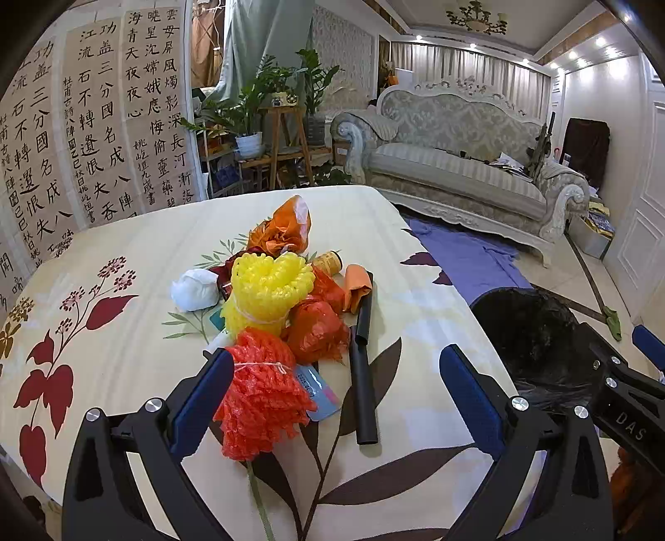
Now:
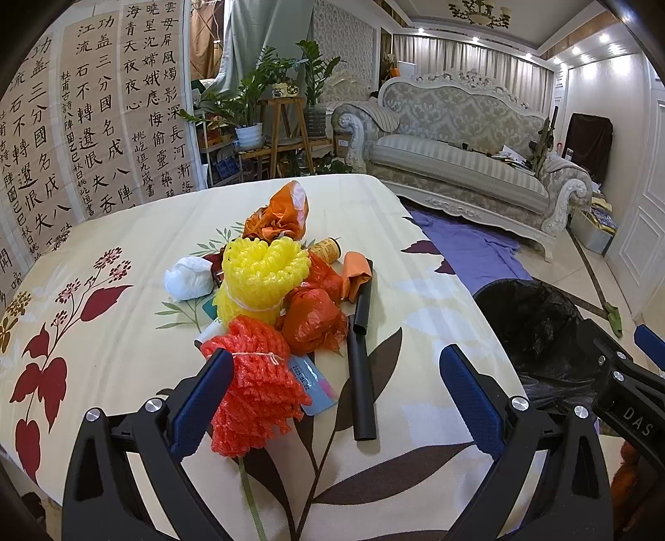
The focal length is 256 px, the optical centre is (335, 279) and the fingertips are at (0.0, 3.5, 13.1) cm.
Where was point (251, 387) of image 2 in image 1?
[261, 394]
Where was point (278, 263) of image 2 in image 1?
[284, 278]
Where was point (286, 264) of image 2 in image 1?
[292, 279]
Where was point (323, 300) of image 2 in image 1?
[326, 312]
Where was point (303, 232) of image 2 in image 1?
[306, 245]
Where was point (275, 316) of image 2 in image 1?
[281, 327]
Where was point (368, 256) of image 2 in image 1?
[368, 269]
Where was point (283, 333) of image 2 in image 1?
[288, 343]
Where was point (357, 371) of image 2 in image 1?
[359, 379]
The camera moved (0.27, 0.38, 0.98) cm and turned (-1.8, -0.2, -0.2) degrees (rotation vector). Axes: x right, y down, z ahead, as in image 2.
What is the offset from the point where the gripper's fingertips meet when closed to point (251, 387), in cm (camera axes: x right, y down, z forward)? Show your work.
Match in image 1: (261, 394)
Lens distortion: too large to triangulate
Depth by eye ≈ 10.7 cm
Right of the camera ≈ -3.9 cm
Down from the camera ≈ 5.0 cm
From the fingertips = (right, down, depth) - fingertips = (-3.9, 5.0, 10.7) - (0.0, 3.5, 13.1) = (-3.9, 1.5, -2.4) cm
Between the fingers? maybe
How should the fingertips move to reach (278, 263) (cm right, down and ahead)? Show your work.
Match in image 1: (284, 278)
Lens distortion: small
With the camera's turn undone = (284, 278) rotated by (1.8, 0.2, 0.2) degrees = (285, 270)
Parallax in x = 285 - 278 = 7 px, too small to triangulate
Depth by eye ≈ 14.6 cm
Right of the camera = (x - centre x) * depth / focal length = (278 - 335) * 14.6 / 256 = -3.3 cm
Down from the camera = (y - centre y) * depth / focal length = (263 - 279) * 14.6 / 256 = -0.9 cm
From the fingertips = (right, down, depth) - fingertips = (-3.3, -0.9, 14.6) - (0.0, 3.5, 13.1) = (-3.3, -4.4, 1.5) cm
Between the fingers? no
